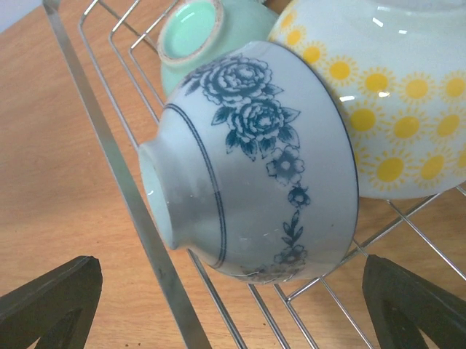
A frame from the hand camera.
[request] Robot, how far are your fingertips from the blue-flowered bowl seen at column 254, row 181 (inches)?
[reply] roughly 1.2 inches
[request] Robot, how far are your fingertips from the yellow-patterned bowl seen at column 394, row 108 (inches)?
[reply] roughly 3.1 inches
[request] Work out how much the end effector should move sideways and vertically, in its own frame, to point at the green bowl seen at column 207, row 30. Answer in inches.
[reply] left: 0.7 inches and up: 2.9 inches
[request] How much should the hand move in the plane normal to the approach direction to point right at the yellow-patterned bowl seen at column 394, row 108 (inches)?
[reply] right: 2.2 inches and up: 1.9 inches
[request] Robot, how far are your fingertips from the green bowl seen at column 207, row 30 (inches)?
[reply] roughly 6.1 inches
